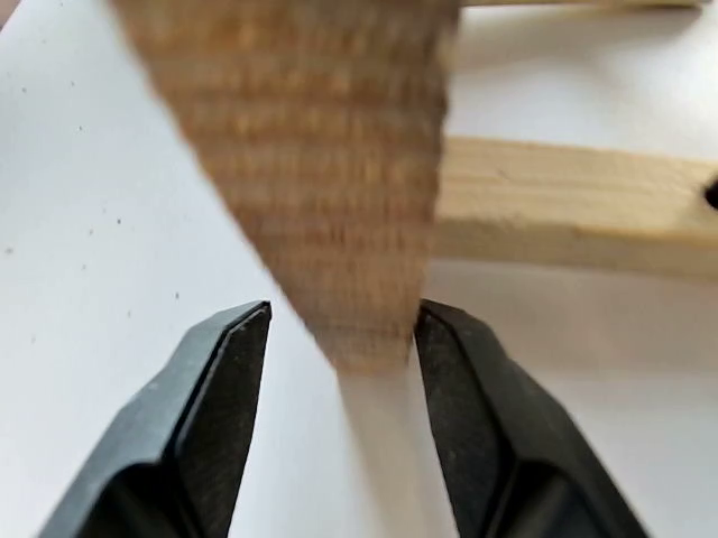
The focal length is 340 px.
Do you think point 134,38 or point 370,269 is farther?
point 370,269

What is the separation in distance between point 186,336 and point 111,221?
100 millimetres

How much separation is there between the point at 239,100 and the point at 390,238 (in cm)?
3.0

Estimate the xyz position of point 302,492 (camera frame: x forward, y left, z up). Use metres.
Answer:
(0.092, 0.013, -0.055)

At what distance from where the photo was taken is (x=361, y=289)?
68 millimetres

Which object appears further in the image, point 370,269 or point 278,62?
point 370,269

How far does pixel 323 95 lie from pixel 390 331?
56 mm

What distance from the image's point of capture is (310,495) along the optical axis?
3.61 inches

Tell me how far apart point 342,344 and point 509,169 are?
66 mm

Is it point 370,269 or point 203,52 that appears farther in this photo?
point 370,269

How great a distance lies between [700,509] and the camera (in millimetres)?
87

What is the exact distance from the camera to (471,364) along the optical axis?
0.064 meters

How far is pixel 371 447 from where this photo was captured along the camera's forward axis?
0.099m

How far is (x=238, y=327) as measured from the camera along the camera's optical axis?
0.076 m

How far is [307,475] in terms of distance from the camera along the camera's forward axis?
0.094 metres

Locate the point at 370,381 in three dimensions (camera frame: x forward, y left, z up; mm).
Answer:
(107, -7, -29)

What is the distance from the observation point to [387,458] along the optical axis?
0.098 meters

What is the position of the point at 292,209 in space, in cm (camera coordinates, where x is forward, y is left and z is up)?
(5.4, 0.9, 1.3)

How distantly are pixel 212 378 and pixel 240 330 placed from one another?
1.5 cm

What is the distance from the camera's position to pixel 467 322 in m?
0.074
